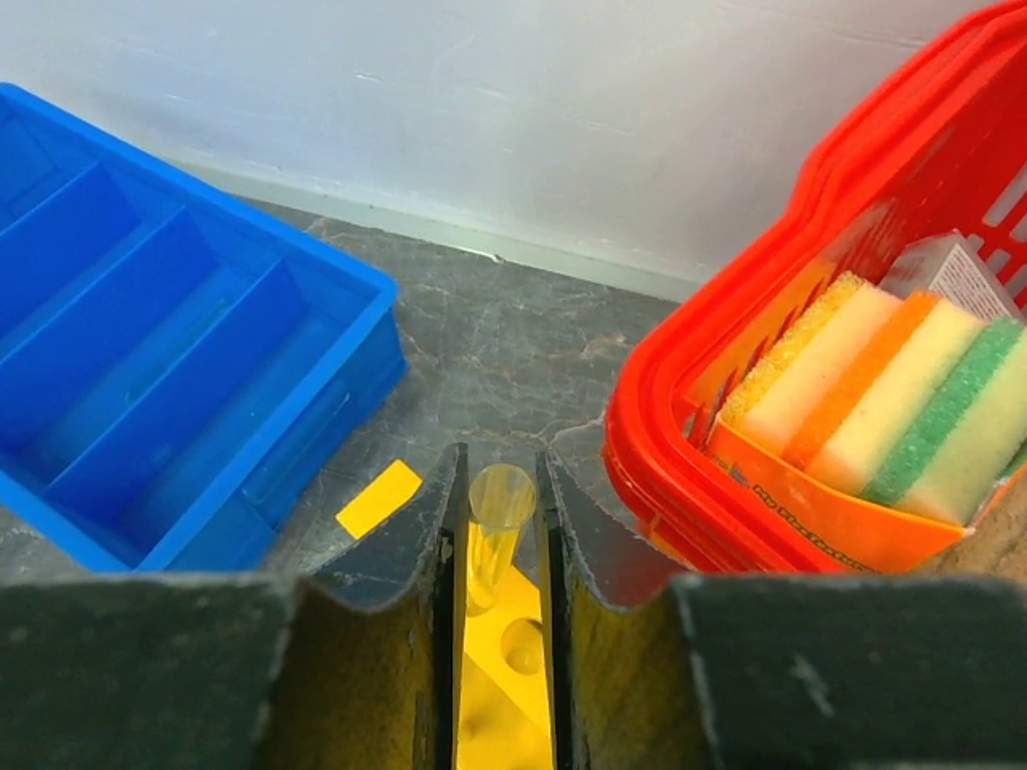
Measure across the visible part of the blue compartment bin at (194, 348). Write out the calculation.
Physical size: about 21.0 cm
Edges: (46, 534), (220, 192)
Size in the image = sqrt((220 - 46)^2 + (534 - 192)^2) = 384 px
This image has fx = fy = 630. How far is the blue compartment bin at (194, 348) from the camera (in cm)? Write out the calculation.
Distance = focal length * physical size / size in the image = 630 * 21.0 / 384 = 34.5 cm
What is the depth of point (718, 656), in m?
0.03
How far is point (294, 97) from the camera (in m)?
0.45
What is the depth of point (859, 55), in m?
0.32
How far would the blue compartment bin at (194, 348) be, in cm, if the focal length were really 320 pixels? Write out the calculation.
Distance = focal length * physical size / size in the image = 320 * 21.0 / 384 = 17.5 cm
